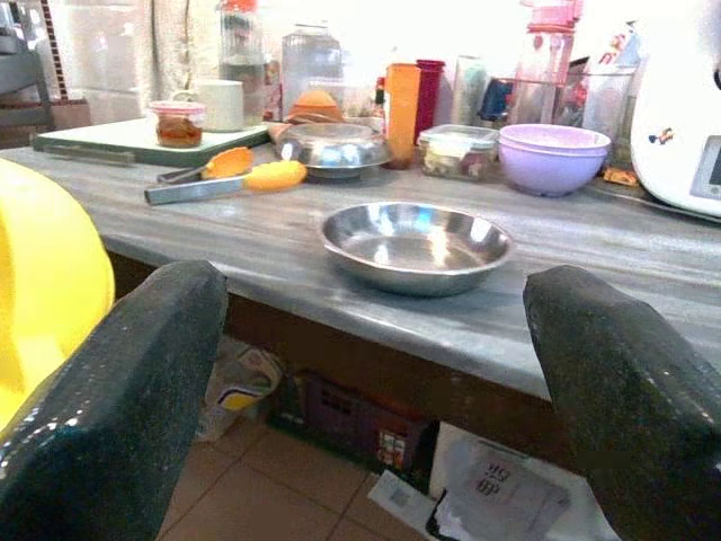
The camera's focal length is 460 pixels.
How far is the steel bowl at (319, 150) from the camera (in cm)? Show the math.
Physical size ≈ 15.7 cm
Edges: (277, 150), (389, 150)
Size in pixels = 389 - 277 = 112 px
Depth = focal length × physical size / size in pixels = 460 × 15.7 / 112 = 64.5 cm
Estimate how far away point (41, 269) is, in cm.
16.4
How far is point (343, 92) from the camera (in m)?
0.97
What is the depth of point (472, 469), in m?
0.74
